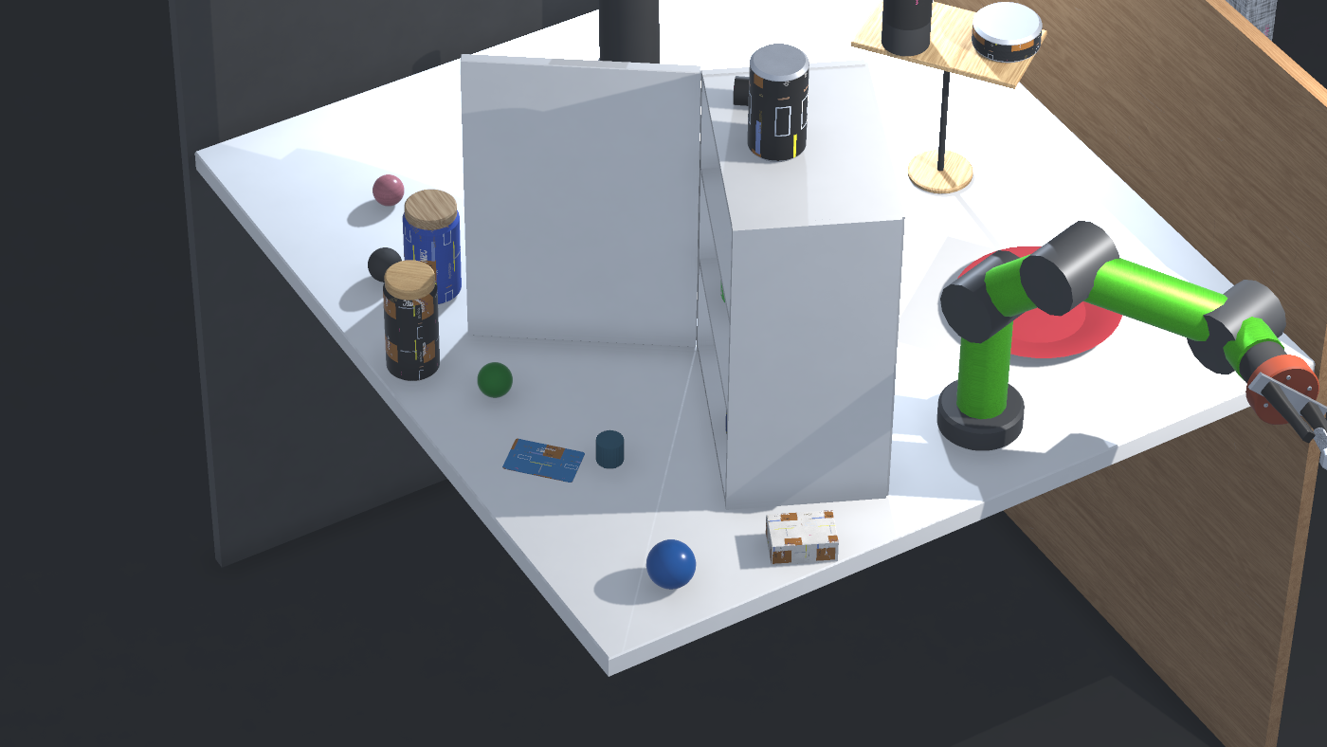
Would you mind estimating how wide the box near (802, 537) is? 0.08 meters.
Let me know the depth of the ball near (671, 564). 4.92 meters.
